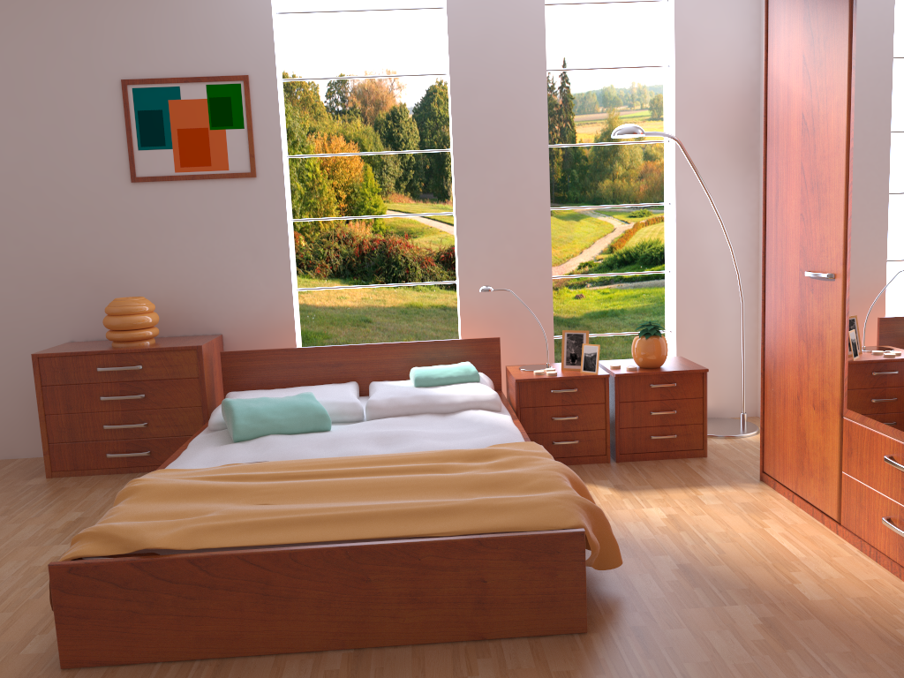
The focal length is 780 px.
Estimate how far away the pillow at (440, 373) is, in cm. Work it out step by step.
Edges: (410, 379), (478, 372)
True size ≈ 33.5 cm
Apparent size = √((478 - 410)² + (379 - 372)²) = 68 px
Depth = focal length × true size / apparent size = 780 × 33.5 / 68 = 384.3 cm
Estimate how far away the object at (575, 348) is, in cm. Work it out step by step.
Edges: (576, 330), (574, 370)
True size ≈ 19.2 cm
Apparent size = √((576 - 574)² + (370 - 330)²) = 40 px
Depth = focal length × true size / apparent size = 780 × 19.2 / 40 = 374.4 cm
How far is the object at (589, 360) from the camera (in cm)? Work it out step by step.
Edges: (591, 344), (589, 373)
True size ≈ 13.5 cm
Apparent size = √((591 - 589)² + (373 - 344)²) = 29 px
Depth = focal length × true size / apparent size = 780 × 13.5 / 29 = 363.1 cm
